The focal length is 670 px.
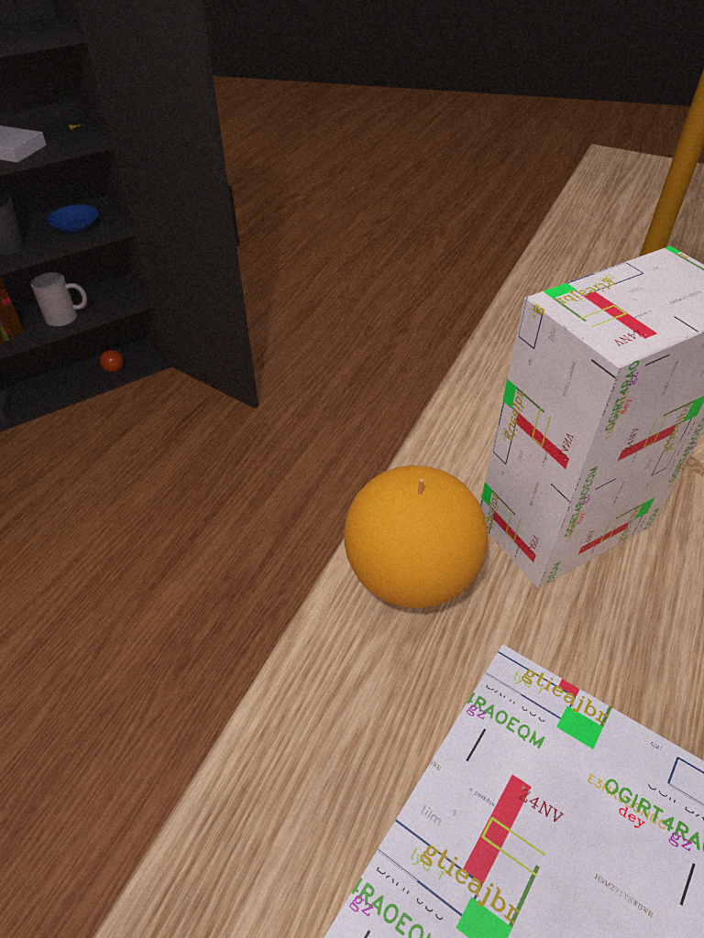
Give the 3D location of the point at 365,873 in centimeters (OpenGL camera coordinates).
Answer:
(0.6, -18.4, -30.2)

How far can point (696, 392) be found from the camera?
13.22 inches

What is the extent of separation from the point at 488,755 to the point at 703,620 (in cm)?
15.7

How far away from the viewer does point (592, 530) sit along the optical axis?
0.388 m

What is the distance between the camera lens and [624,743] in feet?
1.122

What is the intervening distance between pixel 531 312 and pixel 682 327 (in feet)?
0.218

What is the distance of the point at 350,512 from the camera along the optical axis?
0.376m

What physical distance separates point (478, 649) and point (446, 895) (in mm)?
123

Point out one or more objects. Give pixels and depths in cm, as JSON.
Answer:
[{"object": "box", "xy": [597, 412], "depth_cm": 30.2}]

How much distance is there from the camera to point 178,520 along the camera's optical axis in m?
1.411

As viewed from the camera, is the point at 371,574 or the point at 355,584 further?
the point at 355,584

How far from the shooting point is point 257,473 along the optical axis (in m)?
1.504

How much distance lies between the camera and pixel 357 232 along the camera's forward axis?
225.7 centimetres

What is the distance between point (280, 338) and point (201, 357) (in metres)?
0.280

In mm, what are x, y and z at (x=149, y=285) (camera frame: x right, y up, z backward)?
(-479, 436, -1581)

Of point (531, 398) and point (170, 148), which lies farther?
point (170, 148)

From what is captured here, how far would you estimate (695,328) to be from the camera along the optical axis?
0.299 m
